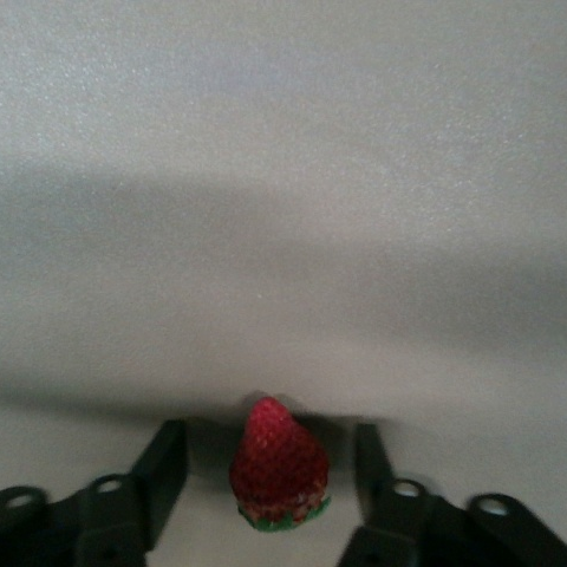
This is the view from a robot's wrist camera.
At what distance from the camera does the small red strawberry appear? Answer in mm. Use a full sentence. As far as I can tell, the small red strawberry is 135 mm from the camera.
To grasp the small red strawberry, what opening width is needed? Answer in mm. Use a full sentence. A grasp on the small red strawberry requires a jaw opening of about 32 mm.
